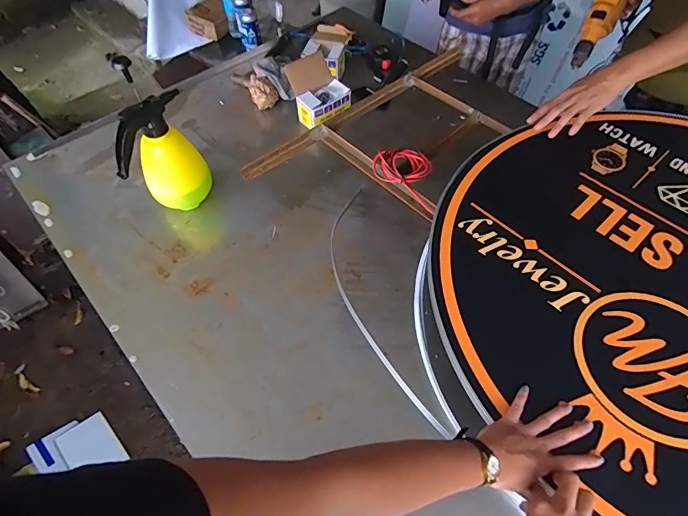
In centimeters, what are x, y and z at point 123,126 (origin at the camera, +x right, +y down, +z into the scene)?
(-42.5, -25.4, 81.0)

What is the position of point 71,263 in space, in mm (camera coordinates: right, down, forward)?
(-616, 12, 951)

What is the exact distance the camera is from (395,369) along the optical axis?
0.774 m

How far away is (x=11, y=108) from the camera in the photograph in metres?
1.692

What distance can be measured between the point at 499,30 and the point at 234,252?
1074mm

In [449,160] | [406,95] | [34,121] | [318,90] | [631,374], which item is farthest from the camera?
[34,121]

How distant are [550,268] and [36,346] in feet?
6.441

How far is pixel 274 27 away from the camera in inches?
65.62

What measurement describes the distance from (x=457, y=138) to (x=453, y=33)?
23.45 inches

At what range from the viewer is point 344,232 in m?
0.954

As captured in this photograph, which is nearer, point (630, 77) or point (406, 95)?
point (630, 77)

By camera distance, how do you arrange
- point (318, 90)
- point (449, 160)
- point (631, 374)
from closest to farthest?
1. point (631, 374)
2. point (449, 160)
3. point (318, 90)

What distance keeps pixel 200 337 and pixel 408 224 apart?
51.3 cm

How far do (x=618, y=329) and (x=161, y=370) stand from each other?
78.5 centimetres

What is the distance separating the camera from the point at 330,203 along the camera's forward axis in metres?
1.013

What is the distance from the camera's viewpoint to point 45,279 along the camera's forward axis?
1.803 meters

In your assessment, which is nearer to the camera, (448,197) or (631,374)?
(631,374)

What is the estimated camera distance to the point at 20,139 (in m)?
1.751

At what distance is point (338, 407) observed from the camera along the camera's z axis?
75.7cm

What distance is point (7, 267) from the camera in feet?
5.620

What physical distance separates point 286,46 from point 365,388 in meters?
1.155

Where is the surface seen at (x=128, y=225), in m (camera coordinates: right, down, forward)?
(-0.515, -0.078, 1.005)

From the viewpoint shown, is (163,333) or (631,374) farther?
(163,333)
